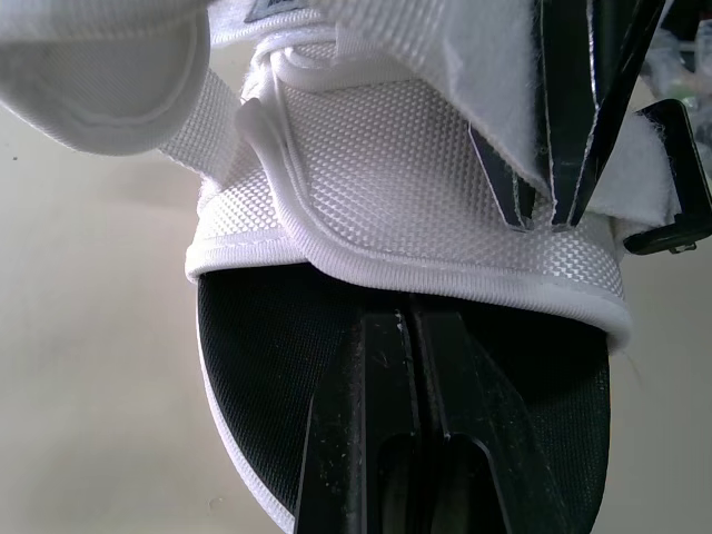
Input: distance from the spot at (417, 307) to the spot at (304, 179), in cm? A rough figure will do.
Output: 4
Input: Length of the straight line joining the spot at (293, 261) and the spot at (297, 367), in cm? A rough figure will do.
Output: 2
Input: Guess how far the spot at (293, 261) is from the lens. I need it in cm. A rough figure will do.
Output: 10
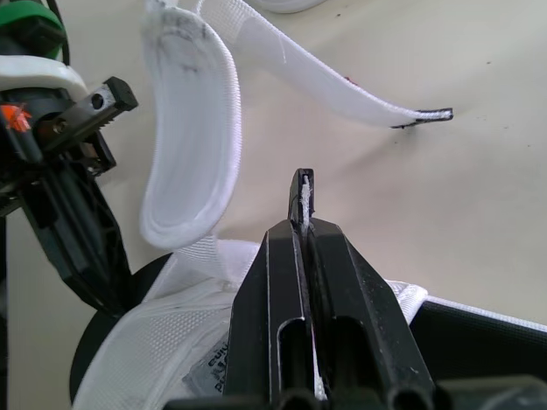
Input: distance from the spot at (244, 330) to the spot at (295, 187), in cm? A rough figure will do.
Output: 4
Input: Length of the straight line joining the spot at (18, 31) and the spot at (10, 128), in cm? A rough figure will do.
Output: 5
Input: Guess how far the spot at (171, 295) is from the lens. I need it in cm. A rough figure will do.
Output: 14
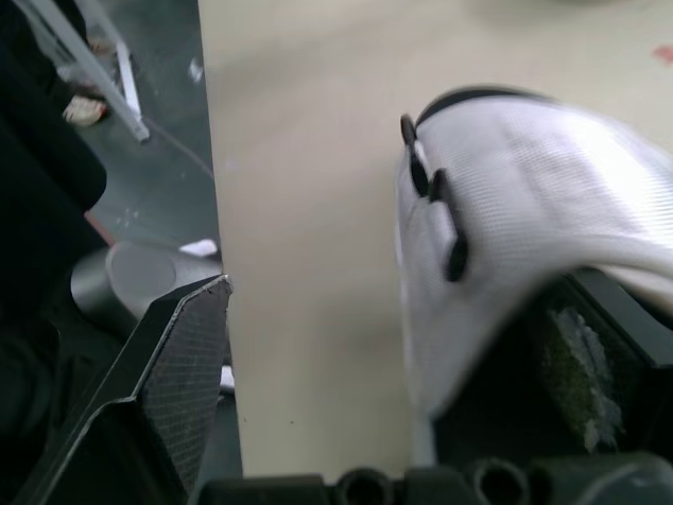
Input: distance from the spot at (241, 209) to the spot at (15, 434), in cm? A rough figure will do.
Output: 20
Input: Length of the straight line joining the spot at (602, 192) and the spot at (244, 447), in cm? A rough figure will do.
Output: 15
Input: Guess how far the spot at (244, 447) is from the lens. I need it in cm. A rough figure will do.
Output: 16
